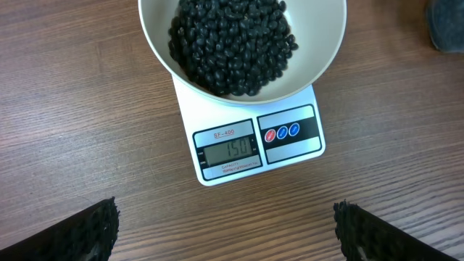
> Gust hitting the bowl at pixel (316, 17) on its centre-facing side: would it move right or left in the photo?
right
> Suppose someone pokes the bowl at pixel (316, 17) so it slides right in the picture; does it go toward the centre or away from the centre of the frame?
away from the centre
